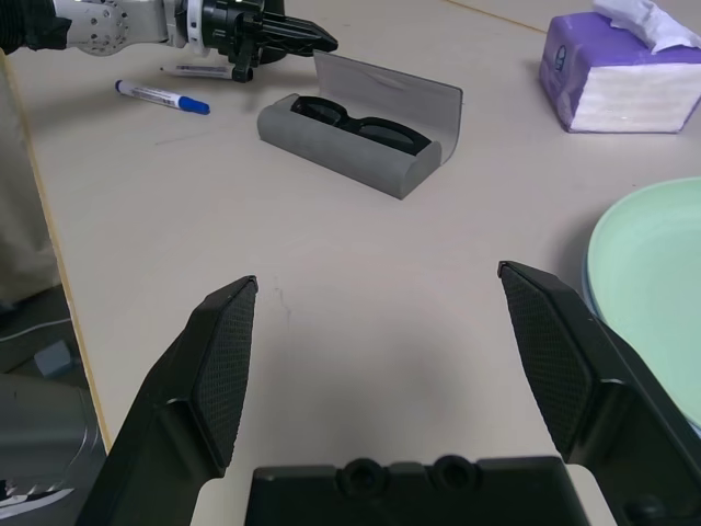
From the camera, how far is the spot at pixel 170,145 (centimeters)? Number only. 37.9
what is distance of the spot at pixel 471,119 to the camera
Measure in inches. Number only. 15.9
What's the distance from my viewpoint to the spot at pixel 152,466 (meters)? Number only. 0.076
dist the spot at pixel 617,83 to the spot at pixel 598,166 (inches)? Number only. 2.5
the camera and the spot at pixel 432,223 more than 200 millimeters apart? Yes
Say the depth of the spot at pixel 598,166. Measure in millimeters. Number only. 349
